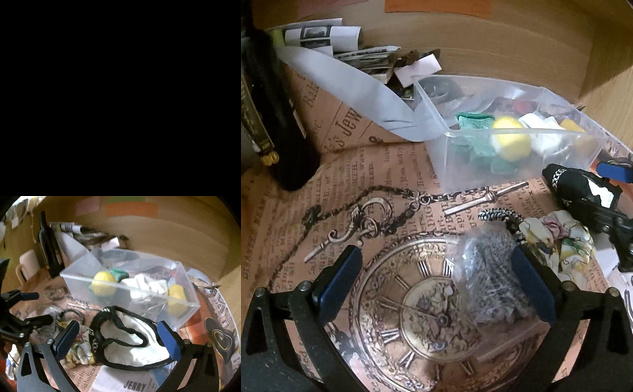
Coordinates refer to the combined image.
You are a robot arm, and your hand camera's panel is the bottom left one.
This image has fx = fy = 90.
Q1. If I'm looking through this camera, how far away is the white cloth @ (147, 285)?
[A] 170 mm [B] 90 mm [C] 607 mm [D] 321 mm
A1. A

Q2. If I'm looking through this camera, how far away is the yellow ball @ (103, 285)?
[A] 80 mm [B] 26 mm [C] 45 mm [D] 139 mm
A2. D

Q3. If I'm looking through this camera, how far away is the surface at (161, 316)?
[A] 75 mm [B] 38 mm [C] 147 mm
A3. C

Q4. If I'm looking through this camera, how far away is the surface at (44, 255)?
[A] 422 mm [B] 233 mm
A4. B

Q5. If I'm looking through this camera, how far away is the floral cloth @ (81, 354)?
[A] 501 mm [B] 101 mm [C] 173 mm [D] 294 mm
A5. B

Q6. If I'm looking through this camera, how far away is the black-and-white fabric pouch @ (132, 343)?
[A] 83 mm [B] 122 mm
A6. B

